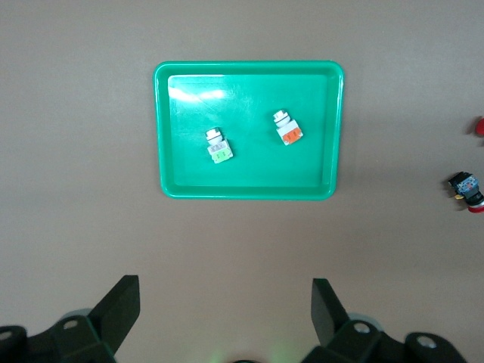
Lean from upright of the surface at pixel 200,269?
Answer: around 90°
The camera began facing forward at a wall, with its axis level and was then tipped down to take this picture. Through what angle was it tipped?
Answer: around 75°
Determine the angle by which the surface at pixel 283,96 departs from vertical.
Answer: around 90°
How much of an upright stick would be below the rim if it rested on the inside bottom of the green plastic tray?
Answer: around 0.9 in
